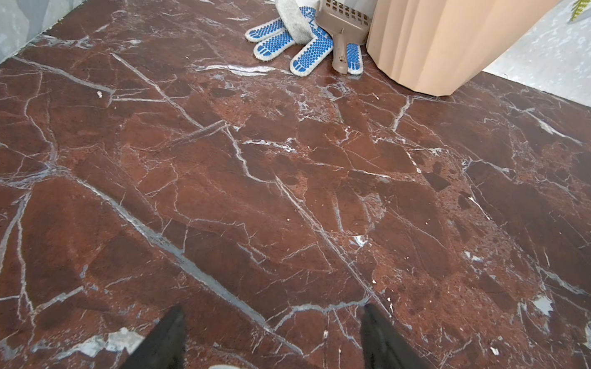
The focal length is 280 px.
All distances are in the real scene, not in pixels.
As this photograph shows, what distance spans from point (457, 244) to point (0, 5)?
553mm

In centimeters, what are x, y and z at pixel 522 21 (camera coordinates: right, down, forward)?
(24.3, -16.6, 31.0)

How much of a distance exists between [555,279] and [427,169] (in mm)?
145

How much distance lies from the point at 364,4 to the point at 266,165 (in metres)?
0.37

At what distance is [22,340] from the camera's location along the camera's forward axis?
0.16 metres

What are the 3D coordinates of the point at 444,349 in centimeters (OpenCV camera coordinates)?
(11.1, 11.5, 23.1)

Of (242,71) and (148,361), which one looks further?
(242,71)

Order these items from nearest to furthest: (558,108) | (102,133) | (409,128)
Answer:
(102,133) → (409,128) → (558,108)

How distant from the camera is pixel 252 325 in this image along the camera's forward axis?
0.653ft

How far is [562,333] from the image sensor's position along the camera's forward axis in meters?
0.27

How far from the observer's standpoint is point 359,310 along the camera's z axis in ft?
0.74

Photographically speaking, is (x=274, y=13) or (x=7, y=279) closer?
(x=7, y=279)

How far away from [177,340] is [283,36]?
37.9cm

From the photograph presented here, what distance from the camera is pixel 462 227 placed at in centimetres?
29.9

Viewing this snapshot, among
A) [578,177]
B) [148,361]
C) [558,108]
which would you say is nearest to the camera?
[148,361]

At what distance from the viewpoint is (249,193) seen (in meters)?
0.25

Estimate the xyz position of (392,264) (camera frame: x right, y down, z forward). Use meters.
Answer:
(0.082, 0.063, 0.255)

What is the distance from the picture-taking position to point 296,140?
29.7 cm

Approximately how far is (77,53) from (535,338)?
50.0 centimetres

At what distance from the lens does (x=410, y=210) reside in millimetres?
292

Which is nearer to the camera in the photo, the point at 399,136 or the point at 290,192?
the point at 290,192

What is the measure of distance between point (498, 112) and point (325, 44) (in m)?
0.28

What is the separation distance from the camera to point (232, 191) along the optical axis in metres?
0.24
